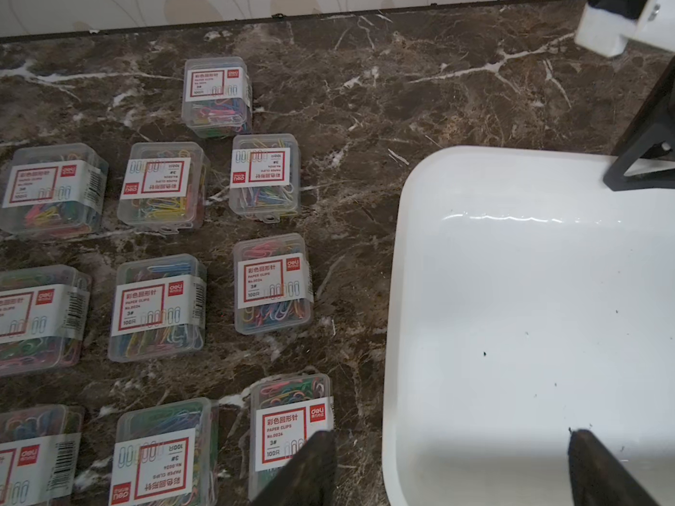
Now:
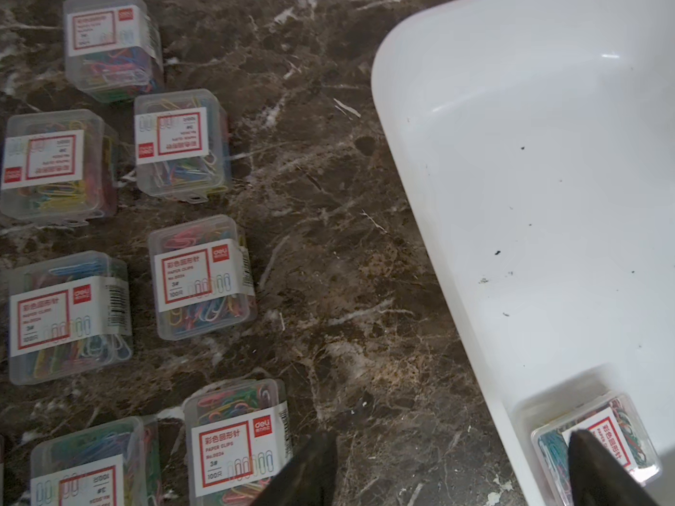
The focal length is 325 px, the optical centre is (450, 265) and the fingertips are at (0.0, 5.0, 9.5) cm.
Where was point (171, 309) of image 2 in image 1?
[246, 308]
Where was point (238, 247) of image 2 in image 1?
[305, 261]
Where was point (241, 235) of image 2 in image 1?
[306, 252]
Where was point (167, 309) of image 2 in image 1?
[244, 307]
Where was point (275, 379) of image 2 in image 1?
[326, 375]
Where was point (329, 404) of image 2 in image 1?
[369, 403]
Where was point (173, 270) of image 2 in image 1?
[253, 274]
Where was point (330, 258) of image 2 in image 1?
[377, 276]
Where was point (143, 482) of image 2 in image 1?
[207, 456]
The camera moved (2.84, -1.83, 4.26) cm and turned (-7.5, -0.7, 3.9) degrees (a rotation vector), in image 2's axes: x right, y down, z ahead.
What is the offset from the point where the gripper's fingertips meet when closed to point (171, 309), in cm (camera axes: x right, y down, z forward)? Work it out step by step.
Match in image 1: (246, 308)
Lens distortion: small
Corrected for the turn = (246, 308) rotated by (7.5, 0.7, -3.9) degrees = (256, 278)
Disparity in x = 256 - 171 = 85 px
Pixels from centre = 256 - 450 = -194 px
Depth = (focal length · move right - pixels from centre · move ahead) / disparity = (325 · 2.84 - (-194) · 4.26) / 85 = (923 - (-826.44)) / 85 = 1749.44 / 85 = 20.6 cm
Right of the camera ≈ -17.8 cm
Down from the camera ≈ 2.6 cm
From the fingertips = (right, down, depth) - fingertips = (-17.8, 2.6, 20.6) - (0.0, 5.0, 9.5) = (-17.8, -2.4, 11.1) cm
Between the fingers? no
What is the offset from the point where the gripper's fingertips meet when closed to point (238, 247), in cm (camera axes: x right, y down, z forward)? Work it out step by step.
Match in image 1: (305, 261)
Lens distortion: small
Corrected for the turn = (305, 261) rotated by (7.5, 0.7, -3.9) degrees = (307, 228)
Disparity in x = 307 - 238 = 69 px
Pixels from centre = 307 - 450 = -143 px
Depth = (focal length · move right - pixels from centre · move ahead) / disparity = (325 · 2.84 - (-143) · 4.26) / 69 = (923 - (-609.18)) / 69 = 1532.18 / 69 = 22.2 cm
Right of the camera = (x - centre x) · depth / focal length = (238 - 450) · 22.2 / 325 = -14.5 cm
Down from the camera = (y - centre y) · depth / focal length = (247 - 265) · 22.2 / 325 = -1.2 cm
From the fingertips = (right, down, depth) - fingertips = (-14.5, -1.2, 22.2) - (0.0, 5.0, 9.5) = (-14.5, -6.2, 12.7) cm
Between the fingers? no
